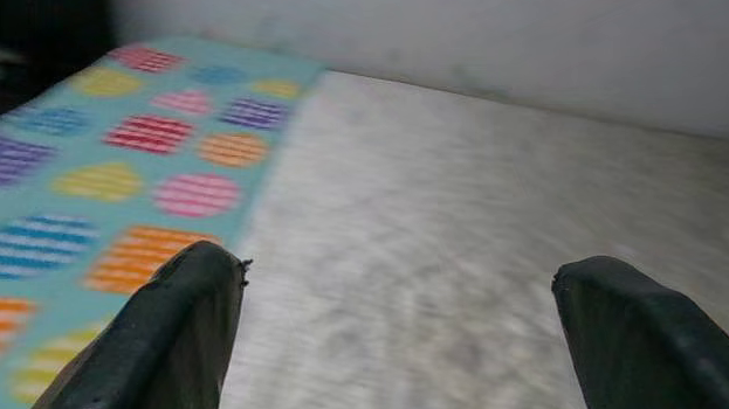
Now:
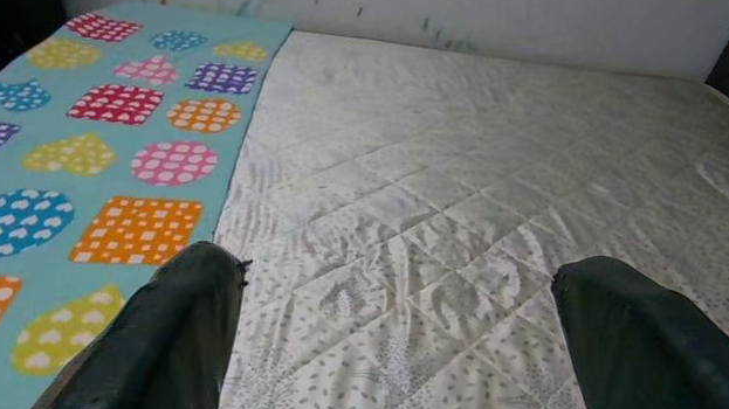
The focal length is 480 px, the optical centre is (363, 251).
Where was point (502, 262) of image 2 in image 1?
[511, 319]
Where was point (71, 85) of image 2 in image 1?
[109, 113]
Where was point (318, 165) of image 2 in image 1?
[335, 206]
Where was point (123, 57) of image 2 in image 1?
[161, 88]
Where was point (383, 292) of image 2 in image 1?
[385, 343]
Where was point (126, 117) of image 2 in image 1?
[156, 147]
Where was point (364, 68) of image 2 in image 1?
[392, 110]
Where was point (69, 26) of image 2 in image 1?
[112, 56]
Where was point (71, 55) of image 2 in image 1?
[113, 84]
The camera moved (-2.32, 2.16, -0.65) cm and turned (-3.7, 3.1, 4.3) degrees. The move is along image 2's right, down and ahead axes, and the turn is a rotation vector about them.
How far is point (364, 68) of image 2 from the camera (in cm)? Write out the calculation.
Same point in image 1: (392, 110)
Lens distortion: small
Without the rotation = (392, 110) rotated by (3.7, -3.1, -4.3) degrees = (354, 75)
Parallax in x = 354 − 364 = -10 px
Pixels from centre = 354 − 363 = -9 px
Depth = (focal length × move right − pixels from centre × move ahead) / parallax = (480 × (-2.32) − (-9) × (-0.65)) / (-10) = (-1113.6 − 5.85) / (-10) = -1119.45 / (-10) = 111.9 cm
